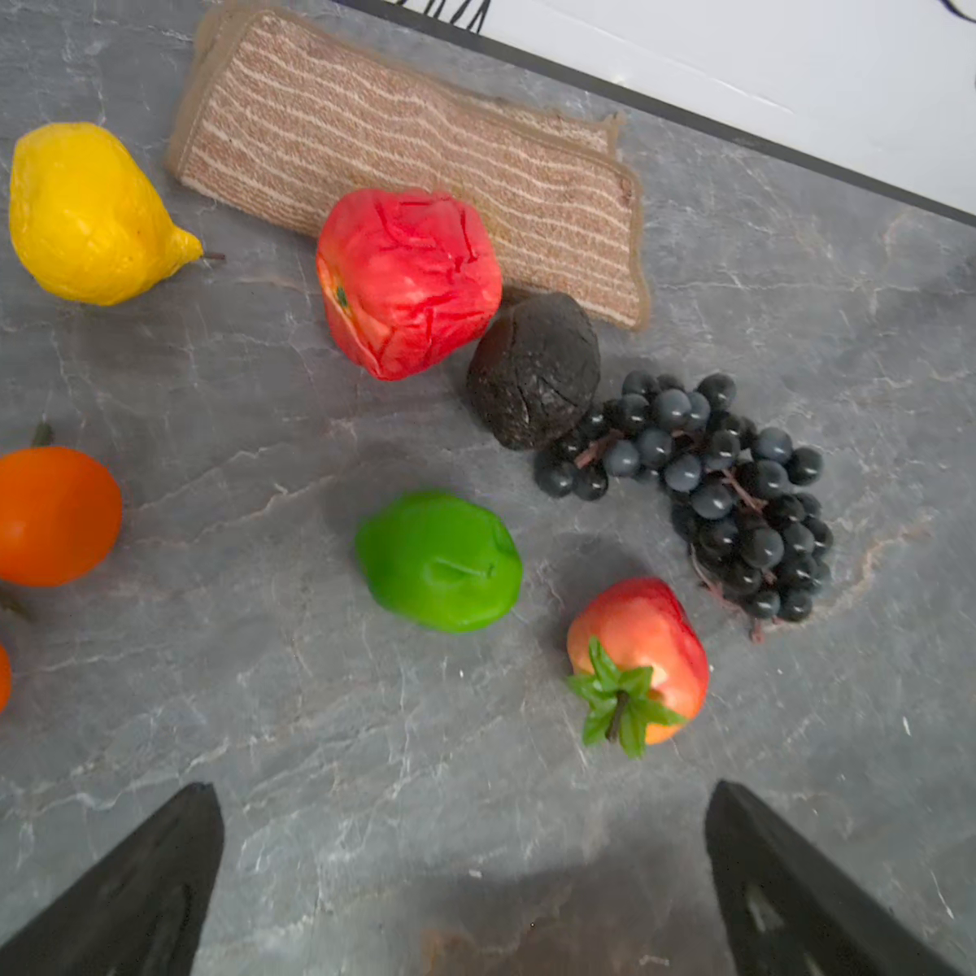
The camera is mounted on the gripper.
Report the horizontal and vertical correction that brings the gripper in line with the yellow lemon near (100, 241). (Unit: inches) Answer in JSON. Positive means right and down.
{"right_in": -4.8, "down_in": -3.0}
How far is the yellow lemon near (100, 241) beyond where the jaws currently end, along the gripper axis? (Unit: inches) Answer in JSON.
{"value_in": 5.6}
